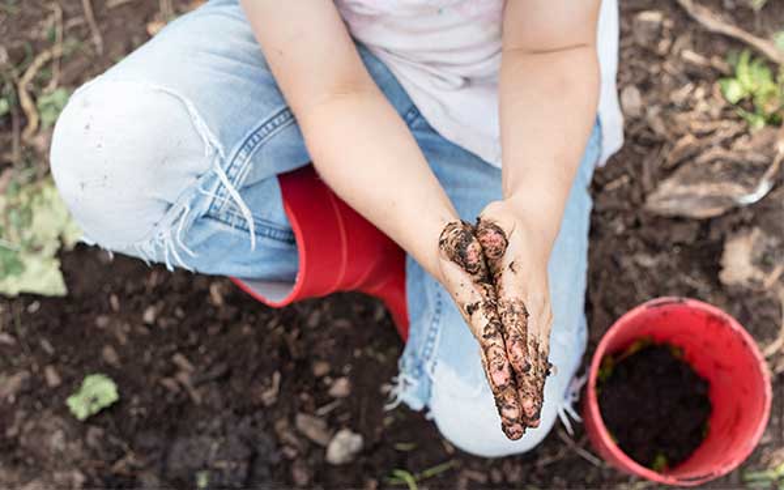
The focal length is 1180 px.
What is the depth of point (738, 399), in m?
1.03
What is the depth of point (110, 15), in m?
1.21
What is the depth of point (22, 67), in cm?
119.9
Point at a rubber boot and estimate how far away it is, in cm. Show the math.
Pixel: (335, 251)
Endpoints: (278, 180), (407, 312)
Span in pixels = √((407 - 278)² + (312 - 180)²) = 185 px
Actual span ≈ 15.0 cm
Distance = focal length · actual span / span in pixels = 1180 · 15.0 / 185 = 95.7 cm
